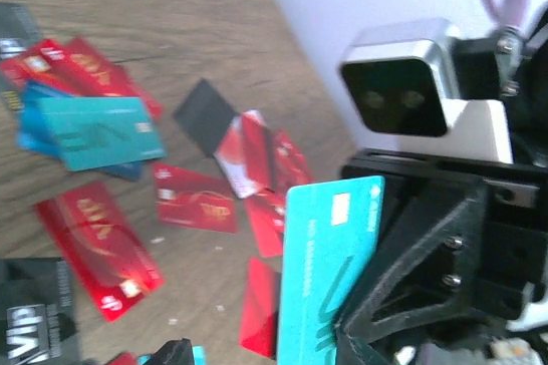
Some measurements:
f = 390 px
Operator: How long is the red credit card near (x=83, y=220), as best you can tell? No need to be exact.
Robot: Roughly 3in.
Operator: The blue card near (x=331, y=216) is how far from the camera? No need to be exact.
Robot: Roughly 5in.
Operator: What distance is there between the red credit card near (x=83, y=220) and the teal VIP card near (x=96, y=132)? No need to be exact.
Robot: Roughly 3in.
Operator: Report the depth value at the red credit card near (x=83, y=220). No need to be exact.
Robot: Roughly 10in.
